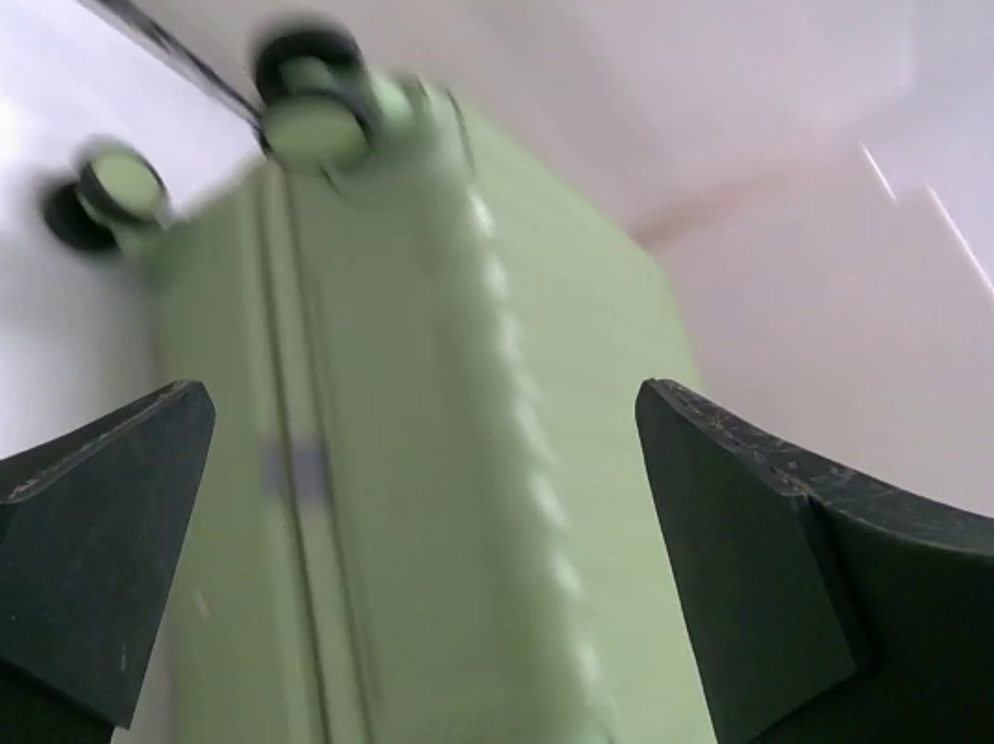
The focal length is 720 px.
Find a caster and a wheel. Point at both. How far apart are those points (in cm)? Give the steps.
Caster: pixel (117, 193), depth ≈ 43.2 cm
Wheel: pixel (315, 132), depth ≈ 31.3 cm
Difference in the image plane ≈ 14.3 cm
Depth difference = 43.2 - 31.3 = 11.9 cm
Total distance = √(difference in the image plane² + depth difference²) = √(14.3² + 11.9²) = 18.6 cm
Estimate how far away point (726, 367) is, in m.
0.867
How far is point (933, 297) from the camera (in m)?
0.758
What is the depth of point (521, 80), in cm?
68.2
